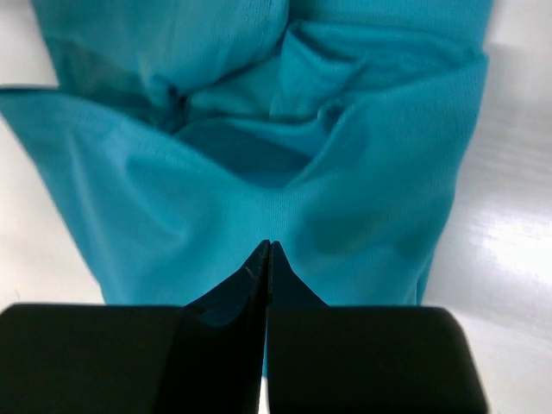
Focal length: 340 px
Is it the spot at 244,87 or the spot at 391,72 that's farther from the camera? The spot at 244,87 is the farther one.
is the camera less than 93 millimeters away from the spot at 306,210
Write 1 for yes and 0 for no. 0
How far does the camera sit from the spot at 279,105, in mm? The spot at 279,105 sits about 146 millimeters away.
Camera distance of the spot at 511,159, in mm? That's 134 millimeters.
Estimate, in the real 3D scene, the distance from the spot at 511,159 to the spot at 104,323. (Unit: mm) Close to 152 millimeters.
Depth reading at the spot at 324,276, in mm? Estimated at 162 millimeters.
What's the camera's distance to the spot at 104,323, in mm? 33 millimeters, roughly.
